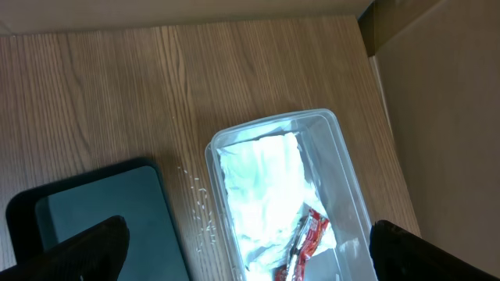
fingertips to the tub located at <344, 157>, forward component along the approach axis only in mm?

Around 247 mm.

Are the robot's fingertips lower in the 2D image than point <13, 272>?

No.

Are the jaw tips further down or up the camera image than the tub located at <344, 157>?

Down.

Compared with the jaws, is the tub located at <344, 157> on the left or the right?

Right.

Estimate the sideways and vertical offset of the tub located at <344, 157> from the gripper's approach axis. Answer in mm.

Right 134 mm / down 108 mm.

